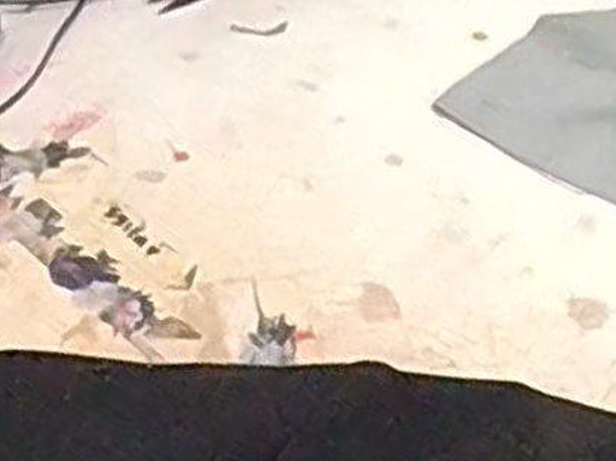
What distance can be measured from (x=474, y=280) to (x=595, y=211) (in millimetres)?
85

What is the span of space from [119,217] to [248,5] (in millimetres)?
201

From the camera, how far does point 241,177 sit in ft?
1.985

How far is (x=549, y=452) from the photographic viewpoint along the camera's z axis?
1.397ft

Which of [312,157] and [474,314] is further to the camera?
[312,157]

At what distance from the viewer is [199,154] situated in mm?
616

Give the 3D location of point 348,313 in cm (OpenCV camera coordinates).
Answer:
(2.0, 4.2, 54.3)

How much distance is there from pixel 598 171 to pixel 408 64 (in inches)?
5.37

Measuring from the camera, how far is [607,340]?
53.7 centimetres

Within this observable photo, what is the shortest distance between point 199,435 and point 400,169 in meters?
0.227

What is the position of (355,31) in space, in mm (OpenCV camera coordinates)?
(30, -128, 690)

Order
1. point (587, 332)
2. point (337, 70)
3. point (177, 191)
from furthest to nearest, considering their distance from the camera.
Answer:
point (337, 70) > point (177, 191) > point (587, 332)

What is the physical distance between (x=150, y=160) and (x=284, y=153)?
0.077m

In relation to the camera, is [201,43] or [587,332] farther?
[201,43]

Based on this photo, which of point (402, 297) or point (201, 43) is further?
point (201, 43)

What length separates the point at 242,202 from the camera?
589 millimetres

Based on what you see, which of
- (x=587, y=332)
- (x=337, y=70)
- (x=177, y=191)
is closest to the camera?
(x=587, y=332)

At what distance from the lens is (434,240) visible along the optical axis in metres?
0.574

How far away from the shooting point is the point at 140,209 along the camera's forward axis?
58.3cm

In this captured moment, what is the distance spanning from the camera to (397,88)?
0.655m

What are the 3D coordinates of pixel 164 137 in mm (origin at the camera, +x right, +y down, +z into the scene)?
(-84, -54, 619)

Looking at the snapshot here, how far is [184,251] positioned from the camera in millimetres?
564

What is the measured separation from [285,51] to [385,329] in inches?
8.69
